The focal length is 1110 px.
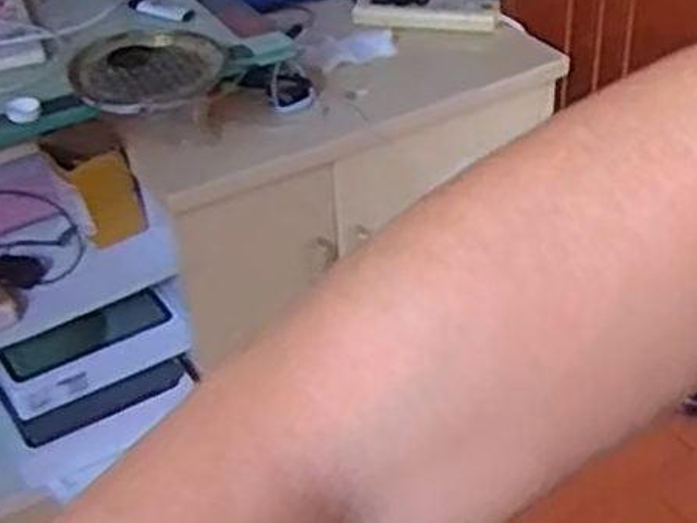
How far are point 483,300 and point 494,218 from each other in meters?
0.02

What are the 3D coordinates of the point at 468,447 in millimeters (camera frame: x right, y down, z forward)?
(25, 39, 231)

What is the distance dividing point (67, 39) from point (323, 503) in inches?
41.29

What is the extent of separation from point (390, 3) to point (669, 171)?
134.9 cm

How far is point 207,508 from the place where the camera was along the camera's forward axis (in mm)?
213

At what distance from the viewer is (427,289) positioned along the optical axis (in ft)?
0.74

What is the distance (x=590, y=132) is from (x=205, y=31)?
107.6 centimetres

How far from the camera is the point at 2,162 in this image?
1260 millimetres

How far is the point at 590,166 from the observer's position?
8.93 inches

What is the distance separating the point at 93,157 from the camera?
1.25m

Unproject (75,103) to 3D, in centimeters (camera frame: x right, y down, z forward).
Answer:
(-26.7, -15.6, 109.6)

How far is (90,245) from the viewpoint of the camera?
1.32 metres

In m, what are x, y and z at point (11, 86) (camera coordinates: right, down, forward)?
(-0.344, -0.180, 1.146)

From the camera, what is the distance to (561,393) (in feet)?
0.75

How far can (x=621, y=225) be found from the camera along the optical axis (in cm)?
22.3

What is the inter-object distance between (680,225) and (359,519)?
0.09 meters

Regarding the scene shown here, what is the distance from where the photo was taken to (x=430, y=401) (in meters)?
0.23
